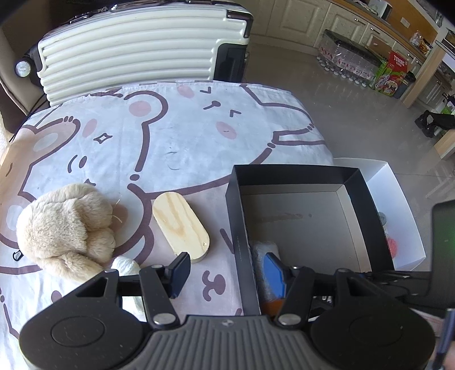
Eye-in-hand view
Which image half, left or right, should the arm drop a lid in so it is on the other side from the fluffy cream plush keychain?
Answer:
right
To push the oval wooden block near (185, 234) away from the fluffy cream plush keychain, which side of the oval wooden block near (185, 234) does my hand go on, right or left, from the camera's view?
Answer:
left
